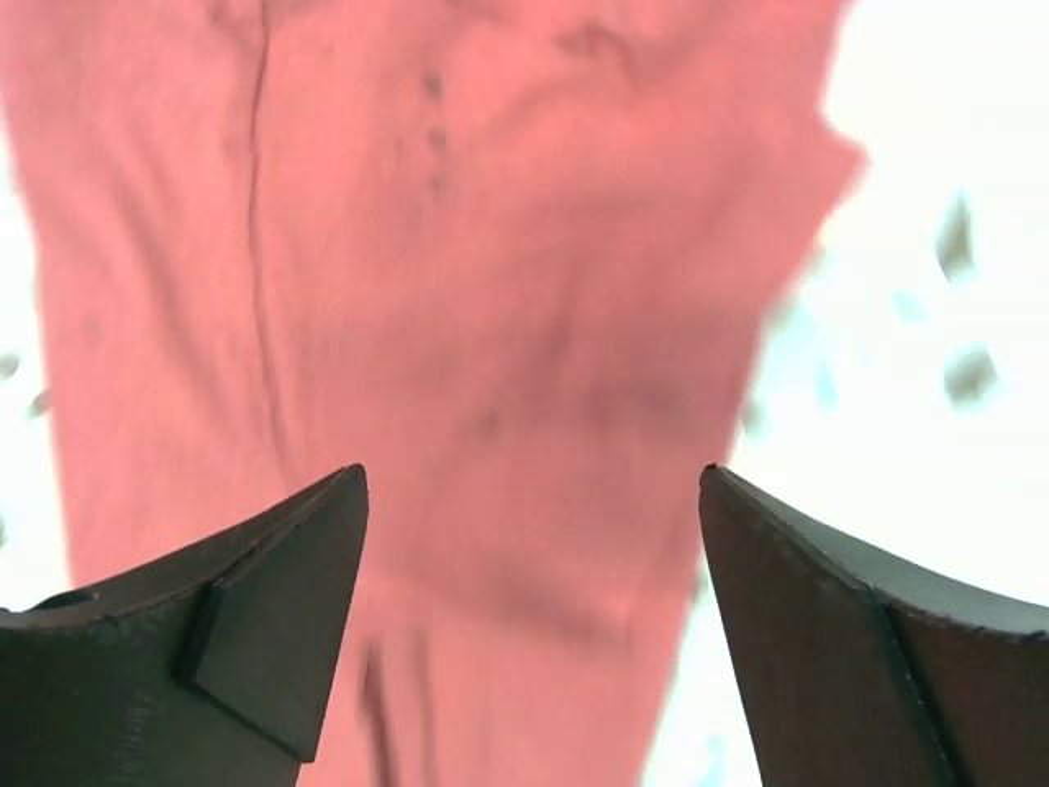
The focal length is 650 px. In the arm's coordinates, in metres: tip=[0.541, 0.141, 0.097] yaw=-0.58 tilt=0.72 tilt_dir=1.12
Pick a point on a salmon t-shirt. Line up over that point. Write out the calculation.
Salmon t-shirt: at (461, 246)
Going straight down, the gripper lands at: (560, 415)
Error right in the image ≈ -0.034 m
Error up in the image ≈ 0.059 m
Image right, in the arm's axes = (cos(yaw), sin(yaw)) = (cos(-0.58), sin(-0.58)) = (0.836, -0.548)
Image up, in the arm's axes = (-sin(yaw), cos(yaw)) = (0.548, 0.836)
Move = error right · image right + error up · image up = -0.034 · (0.836, -0.548) + 0.059 · (0.548, 0.836) = (0.004, 0.068) m
Target = tip + move = (0.541, 0.141) + (0.004, 0.068) = (0.545, 0.209) m
Distance to move = √(0.004² + 0.068²) = 0.068 m
Already lined up (within 0.02 m)? 0.068 ≥ 0.02, so no
